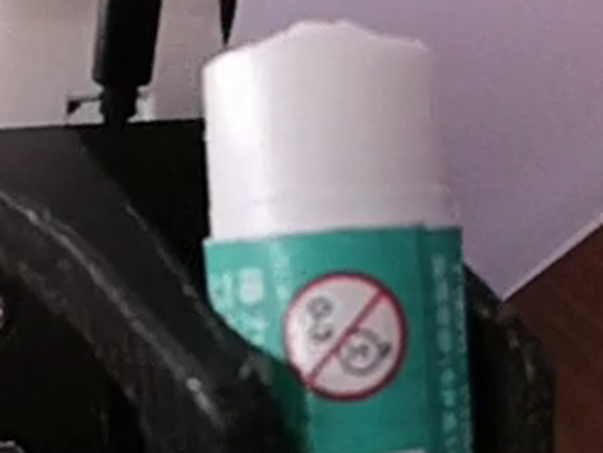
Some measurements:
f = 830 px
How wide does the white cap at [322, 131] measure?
1.9 centimetres
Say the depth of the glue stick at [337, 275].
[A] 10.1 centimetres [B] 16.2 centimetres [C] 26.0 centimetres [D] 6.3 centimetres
[D]
